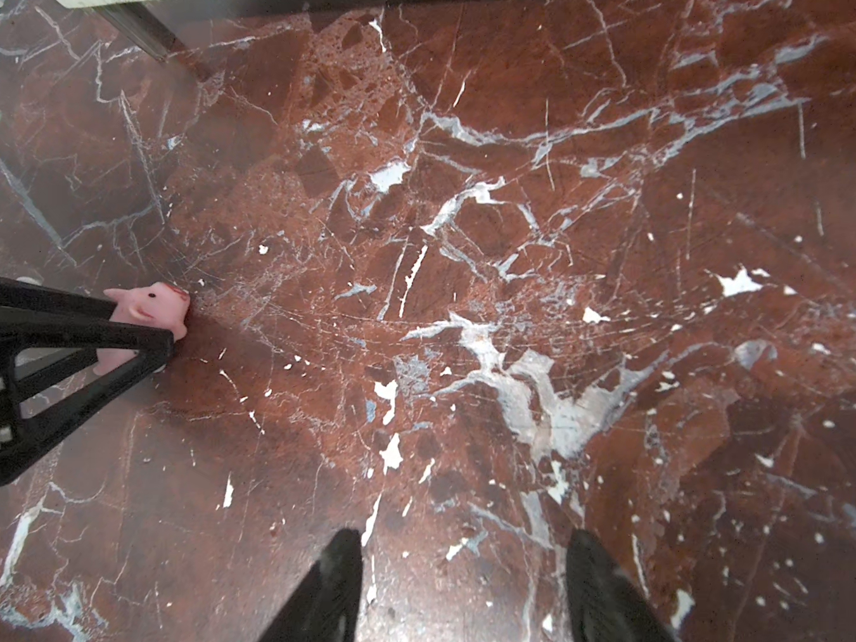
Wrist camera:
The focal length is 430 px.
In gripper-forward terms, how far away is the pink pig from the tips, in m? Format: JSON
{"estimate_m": 0.132}
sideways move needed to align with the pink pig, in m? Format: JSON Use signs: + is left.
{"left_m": 0.149}
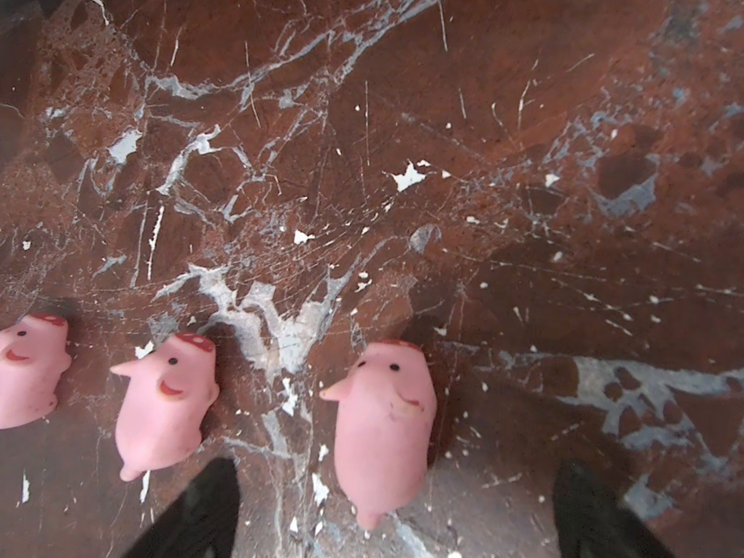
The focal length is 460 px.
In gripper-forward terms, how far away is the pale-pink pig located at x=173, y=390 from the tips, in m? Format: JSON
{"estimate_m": 0.061}
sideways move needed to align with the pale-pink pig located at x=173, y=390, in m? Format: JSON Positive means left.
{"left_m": 0.076}
